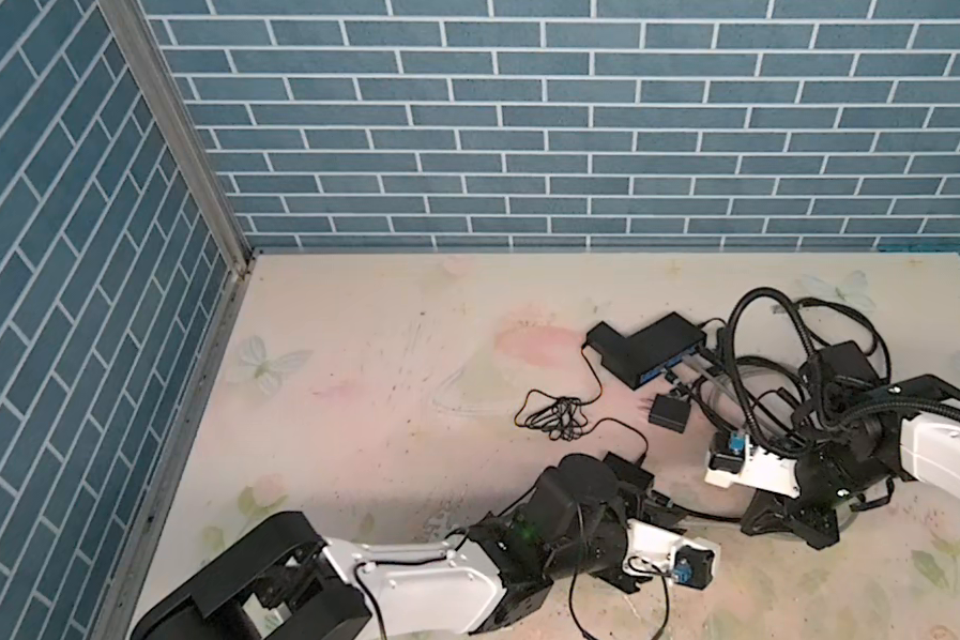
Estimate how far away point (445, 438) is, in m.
1.03
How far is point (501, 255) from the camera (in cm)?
127.0
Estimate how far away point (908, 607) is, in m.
0.89
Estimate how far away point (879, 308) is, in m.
1.18
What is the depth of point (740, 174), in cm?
116.4
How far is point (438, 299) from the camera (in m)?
1.19
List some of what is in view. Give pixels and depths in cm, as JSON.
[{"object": "small black power adapter", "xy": [669, 411], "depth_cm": 103.7}]
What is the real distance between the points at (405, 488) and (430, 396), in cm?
13.8
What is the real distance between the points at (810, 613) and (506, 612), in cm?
40.1
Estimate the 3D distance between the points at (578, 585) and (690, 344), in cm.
36.6
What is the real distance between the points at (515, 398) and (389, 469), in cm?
18.7
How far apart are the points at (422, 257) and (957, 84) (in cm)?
80.6
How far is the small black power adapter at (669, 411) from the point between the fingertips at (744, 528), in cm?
22.2
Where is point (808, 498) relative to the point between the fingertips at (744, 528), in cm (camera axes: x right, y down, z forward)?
4.5, -5.1, -8.6
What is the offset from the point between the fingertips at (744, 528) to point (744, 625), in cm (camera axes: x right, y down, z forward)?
0.5, 11.5, 2.5
